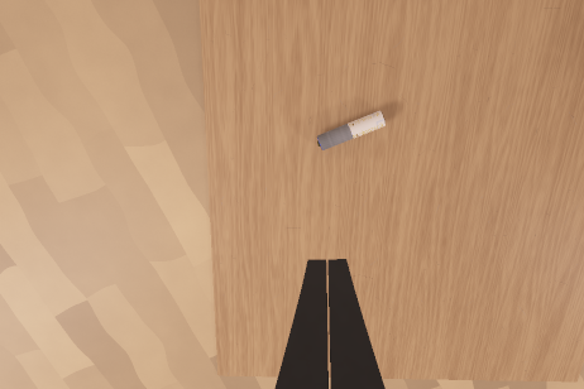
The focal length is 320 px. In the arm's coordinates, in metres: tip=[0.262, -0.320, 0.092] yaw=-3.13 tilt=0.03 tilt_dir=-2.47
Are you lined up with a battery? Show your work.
Battery: pixel (352, 130)
Going straight down, the gripper lands at: (321, 185)
Offset right in the picture ~ 0.019 m
Offset up in the picture ~ 0.039 m
Picture right, in the arm's axes = (cos(yaw), sin(yaw)) = (cos(-3.13), sin(-3.13)) = (-1.000, -0.012)
Picture up, in the arm's axes = (-sin(yaw), cos(yaw)) = (0.012, -1.000)
Move = offset right * picture right + offset up * picture up = 0.019 * (-1.000, -0.012) + 0.039 * (0.012, -1.000) = (-0.019, -0.039) m
Goal = tip + move = (0.262, -0.320) + (-0.019, -0.039) = (0.243, -0.359) m
Length of the move = sqrt((-0.019)**2 + (-0.039)**2) = 0.043 m
Lined up (within 0.02 m)? 0.043 >= 0.02, so no
